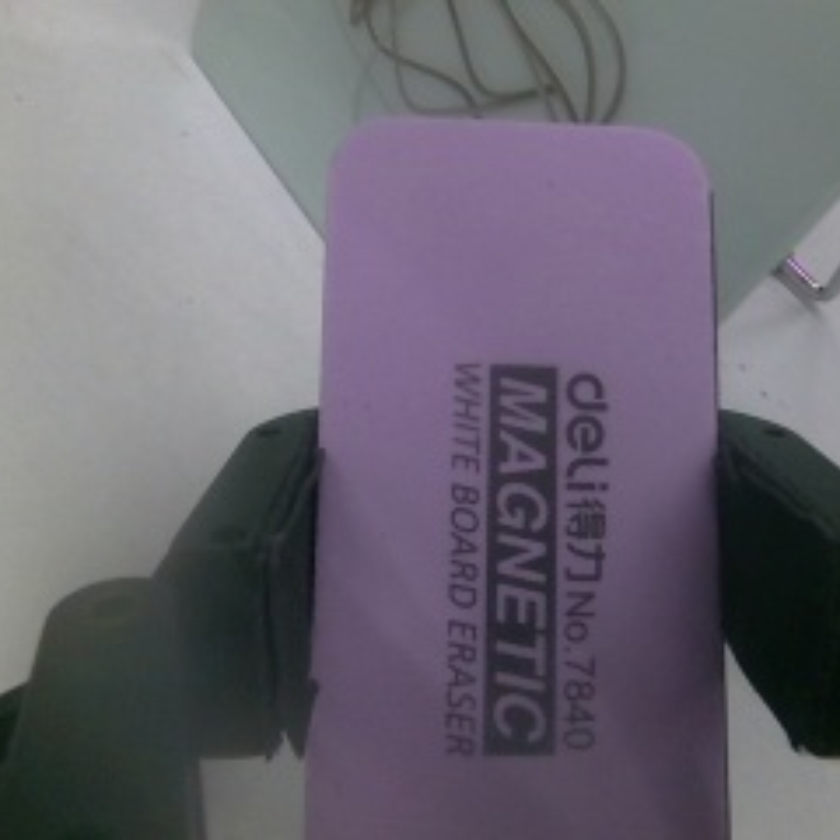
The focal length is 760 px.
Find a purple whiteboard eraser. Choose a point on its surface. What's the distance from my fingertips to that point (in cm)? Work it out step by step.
Where the fingertips would meet: pixel (503, 463), depth ≈ 11.2 cm
Purple whiteboard eraser: pixel (519, 722), depth ≈ 7.7 cm
Ahead = object depth − fingertip depth = 7.7 − 11.2 = -3.5 cm
Right of the fingertips ≈ -0.1 cm
Down from the fingertips ≈ 2.4 cm
Distance = √(ahead² + right² + down²) = √((-3.5)² + (-0.1)² + 2.4²) = 4.2 cm
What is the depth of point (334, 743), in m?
0.078
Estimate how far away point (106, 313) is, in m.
0.205
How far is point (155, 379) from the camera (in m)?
0.196
